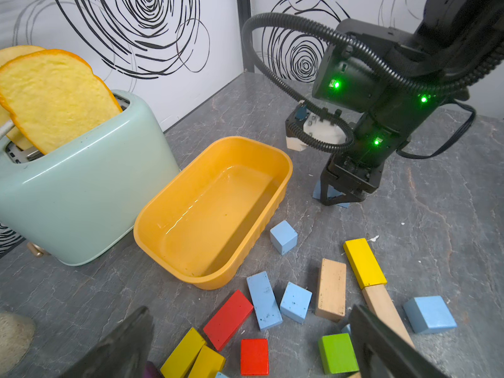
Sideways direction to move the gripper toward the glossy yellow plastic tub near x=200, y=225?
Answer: left
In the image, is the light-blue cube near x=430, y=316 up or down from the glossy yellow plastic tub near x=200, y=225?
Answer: down
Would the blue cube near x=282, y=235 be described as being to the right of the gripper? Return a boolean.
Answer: True
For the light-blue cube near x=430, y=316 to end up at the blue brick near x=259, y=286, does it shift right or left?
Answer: left
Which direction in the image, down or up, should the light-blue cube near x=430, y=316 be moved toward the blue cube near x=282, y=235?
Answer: up
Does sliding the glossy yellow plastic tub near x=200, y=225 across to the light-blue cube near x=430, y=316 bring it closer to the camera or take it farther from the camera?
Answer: closer
